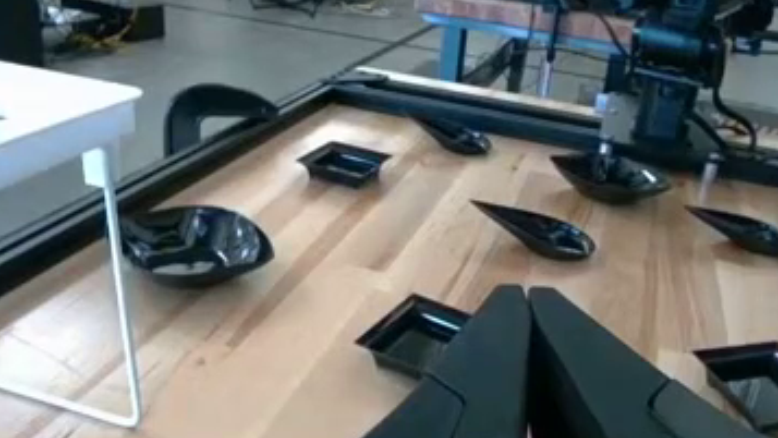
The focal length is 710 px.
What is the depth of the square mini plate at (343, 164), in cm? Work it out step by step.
Real size: about 6.7 cm
Opposite edges: (305, 154), (377, 172)
Apparent size = sqrt((377 - 305)^2 + (172 - 154)^2) = 74 px
Distance from the camera = focal length * real size / apparent size = 710 * 6.7 / 74 = 64.3 cm
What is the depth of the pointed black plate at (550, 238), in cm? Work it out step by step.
Real size: about 8.3 cm
Opposite edges: (489, 217), (592, 252)
Apparent size = sqrt((592 - 489)^2 + (252 - 217)^2) = 109 px
Distance from the camera = focal length * real size / apparent size = 710 * 8.3 / 109 = 54.1 cm
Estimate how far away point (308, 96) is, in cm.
77.3
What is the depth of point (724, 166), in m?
0.738
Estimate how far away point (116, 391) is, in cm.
33.8
